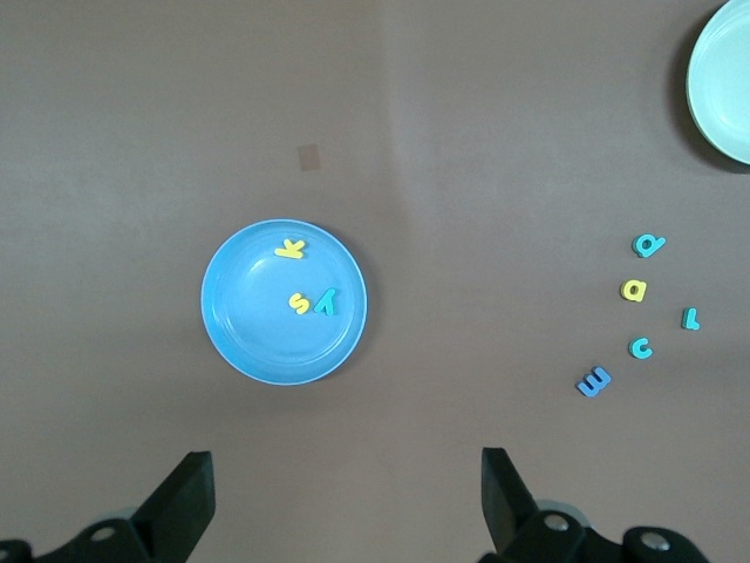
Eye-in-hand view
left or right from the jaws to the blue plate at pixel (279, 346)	left
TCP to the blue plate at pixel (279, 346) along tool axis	396 millimetres
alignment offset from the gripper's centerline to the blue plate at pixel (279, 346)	left by 113 millimetres; down by 47 millimetres
